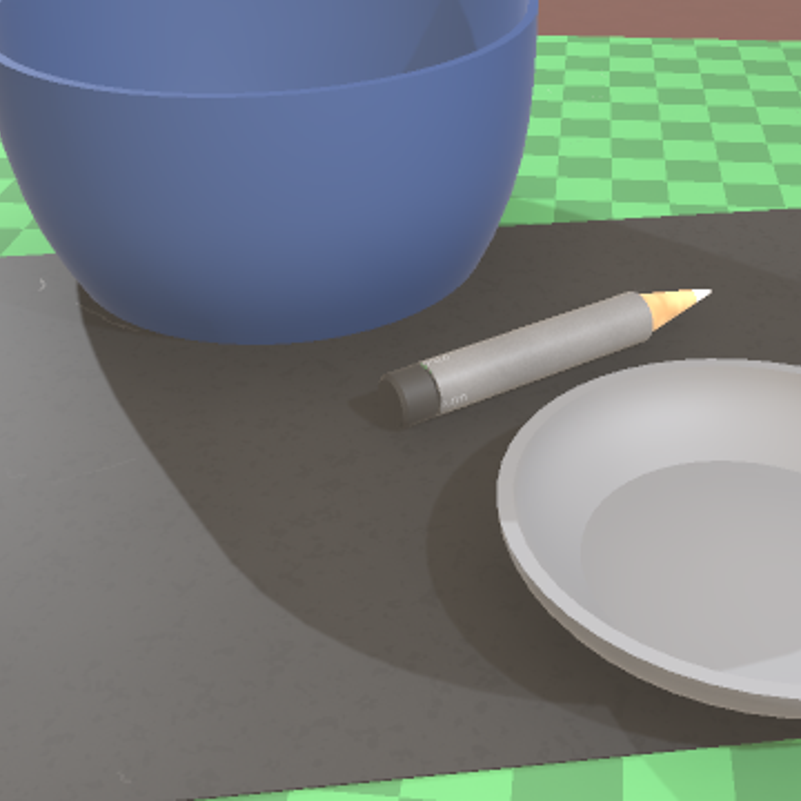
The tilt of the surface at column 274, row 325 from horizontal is 65 deg.
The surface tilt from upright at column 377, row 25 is 5 deg.
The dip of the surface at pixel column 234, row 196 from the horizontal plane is 85 deg.
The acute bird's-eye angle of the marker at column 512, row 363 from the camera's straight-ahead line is 60 deg.
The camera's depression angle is 34 deg.
